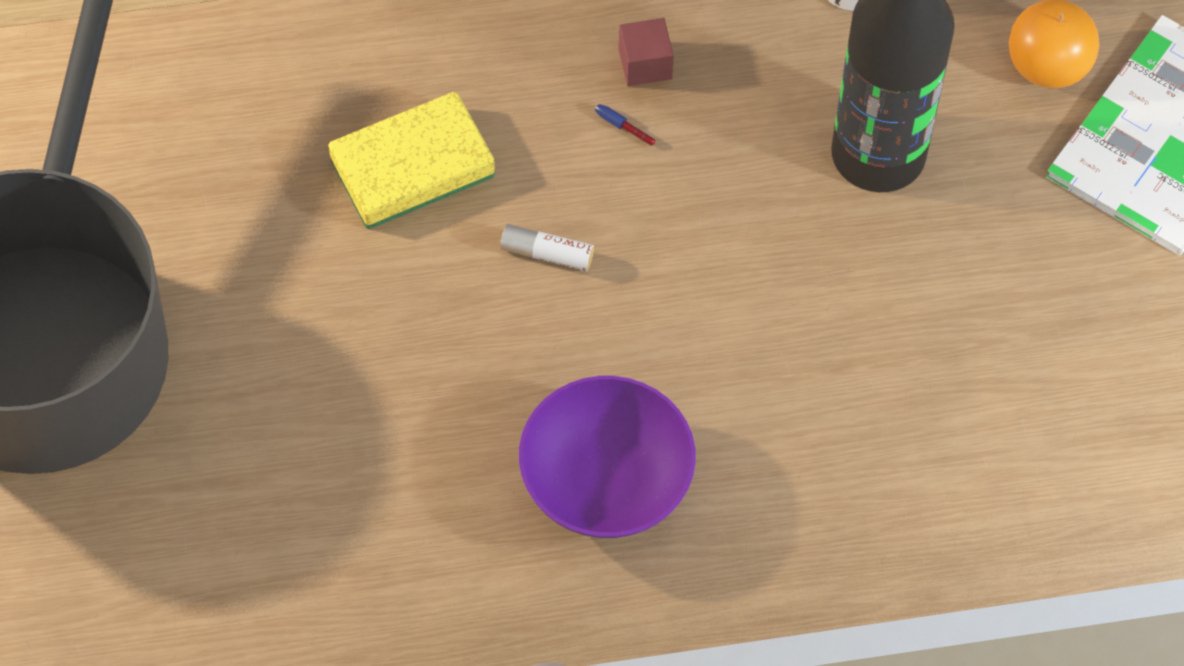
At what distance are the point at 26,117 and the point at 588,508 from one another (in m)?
0.561

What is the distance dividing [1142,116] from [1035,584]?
41.3 cm

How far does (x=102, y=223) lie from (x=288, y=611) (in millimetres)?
331

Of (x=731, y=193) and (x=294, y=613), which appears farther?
(x=731, y=193)

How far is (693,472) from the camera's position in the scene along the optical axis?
2250 mm

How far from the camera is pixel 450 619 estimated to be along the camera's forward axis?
88.05 inches

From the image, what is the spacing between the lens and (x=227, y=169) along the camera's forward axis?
2.408 m

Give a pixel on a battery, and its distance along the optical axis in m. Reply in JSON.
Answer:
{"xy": [547, 247], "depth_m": 2.357}

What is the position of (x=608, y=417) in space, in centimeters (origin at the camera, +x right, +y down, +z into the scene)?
(1.2, 6.4, 230.2)

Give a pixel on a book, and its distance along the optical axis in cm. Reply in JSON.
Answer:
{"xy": [1136, 142], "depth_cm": 241.7}

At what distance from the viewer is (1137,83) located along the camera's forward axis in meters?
2.442

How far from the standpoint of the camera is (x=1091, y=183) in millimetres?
2400

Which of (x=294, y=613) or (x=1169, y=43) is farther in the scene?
(x=1169, y=43)

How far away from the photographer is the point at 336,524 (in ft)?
7.446

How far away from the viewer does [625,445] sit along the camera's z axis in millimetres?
2298

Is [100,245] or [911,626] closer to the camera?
[911,626]

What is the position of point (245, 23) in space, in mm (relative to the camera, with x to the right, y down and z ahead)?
(-280, -250, 2470)

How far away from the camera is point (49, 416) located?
2201 millimetres

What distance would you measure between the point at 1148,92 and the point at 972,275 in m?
0.219
